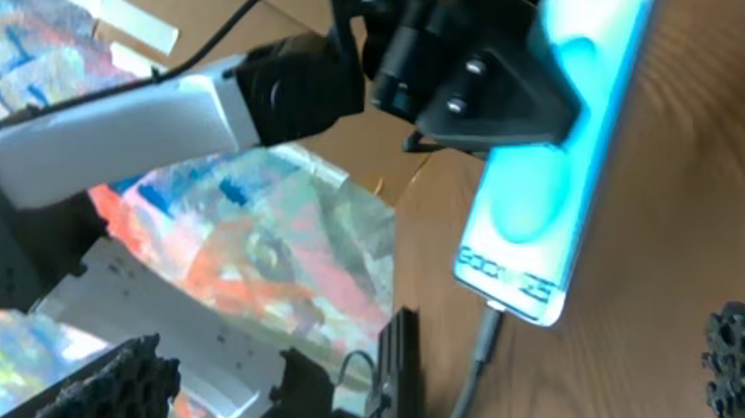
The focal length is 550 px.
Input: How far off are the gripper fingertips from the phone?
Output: 0.139 m
